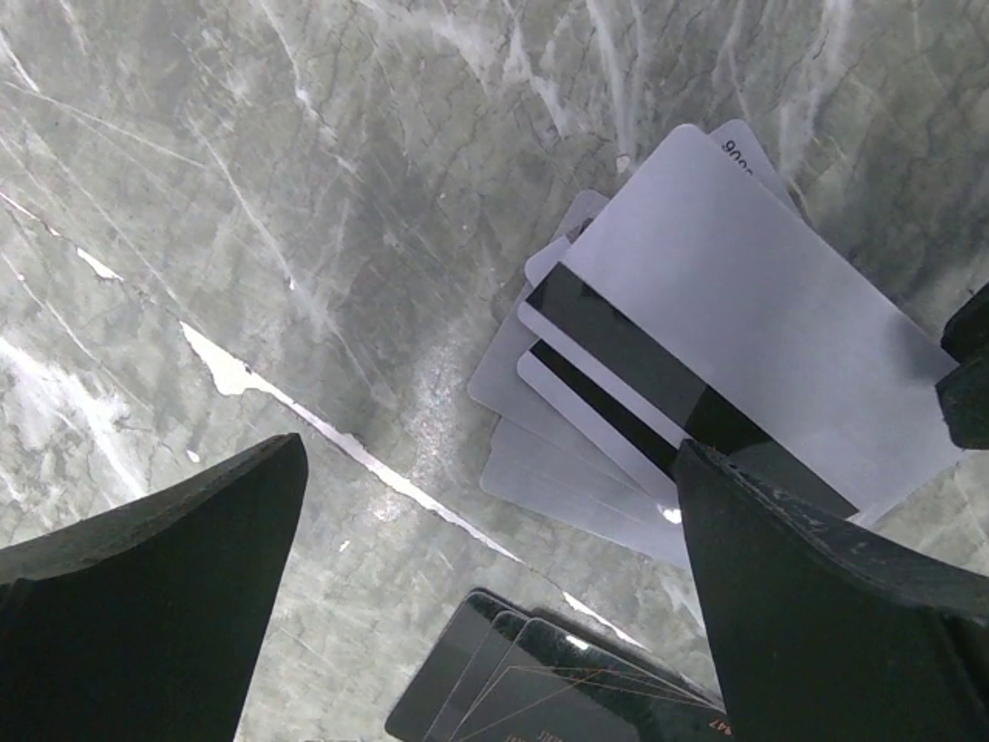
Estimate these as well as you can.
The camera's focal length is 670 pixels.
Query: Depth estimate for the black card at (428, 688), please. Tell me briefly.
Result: Estimated at 183 mm.
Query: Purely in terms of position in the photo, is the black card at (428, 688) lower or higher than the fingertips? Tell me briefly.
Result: The black card at (428, 688) is lower in the photo.
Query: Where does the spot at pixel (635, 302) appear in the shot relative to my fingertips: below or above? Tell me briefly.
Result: The spot at pixel (635, 302) appears above the fingertips in the shot.
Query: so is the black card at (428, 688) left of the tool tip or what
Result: Yes.
